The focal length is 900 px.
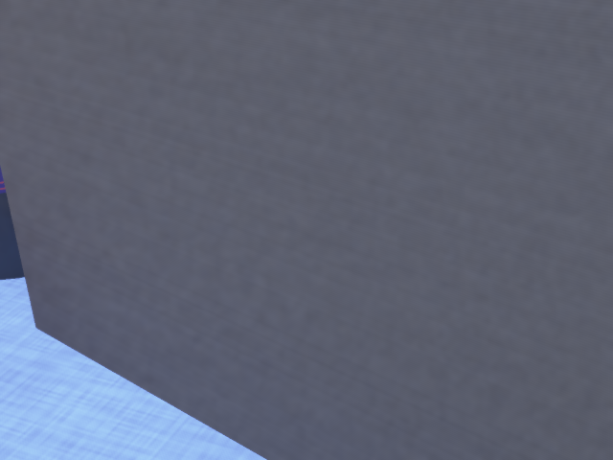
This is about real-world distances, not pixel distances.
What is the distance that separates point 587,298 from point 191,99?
0.372 feet

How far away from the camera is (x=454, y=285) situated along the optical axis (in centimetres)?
20.0

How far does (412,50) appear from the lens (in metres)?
0.18

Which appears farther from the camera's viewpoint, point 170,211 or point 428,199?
point 170,211

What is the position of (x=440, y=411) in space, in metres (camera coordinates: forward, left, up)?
(0.218, -0.032, -0.044)

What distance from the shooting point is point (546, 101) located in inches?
6.60

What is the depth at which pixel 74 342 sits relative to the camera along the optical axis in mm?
332

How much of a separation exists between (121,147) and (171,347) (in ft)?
0.22

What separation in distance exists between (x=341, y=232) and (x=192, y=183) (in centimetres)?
5.2

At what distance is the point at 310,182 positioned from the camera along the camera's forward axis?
21.7 cm

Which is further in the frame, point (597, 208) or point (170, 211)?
point (170, 211)

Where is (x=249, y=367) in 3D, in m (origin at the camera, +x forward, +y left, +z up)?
(0.264, 0.017, -0.040)

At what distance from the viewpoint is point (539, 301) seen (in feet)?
0.61

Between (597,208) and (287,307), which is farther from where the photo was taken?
(287,307)

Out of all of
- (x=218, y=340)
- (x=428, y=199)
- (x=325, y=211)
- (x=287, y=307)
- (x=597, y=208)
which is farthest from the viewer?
(x=218, y=340)

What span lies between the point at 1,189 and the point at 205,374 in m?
0.14

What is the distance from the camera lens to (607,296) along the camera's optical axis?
0.17m

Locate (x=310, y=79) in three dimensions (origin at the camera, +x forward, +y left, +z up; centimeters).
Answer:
(20.5, -0.1, 3.4)

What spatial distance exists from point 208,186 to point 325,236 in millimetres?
41

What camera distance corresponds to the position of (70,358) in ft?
1.08

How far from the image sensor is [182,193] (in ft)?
0.83

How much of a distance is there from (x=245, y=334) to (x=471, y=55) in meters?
0.12

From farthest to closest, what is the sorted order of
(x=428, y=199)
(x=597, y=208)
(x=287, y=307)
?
(x=287, y=307) → (x=428, y=199) → (x=597, y=208)
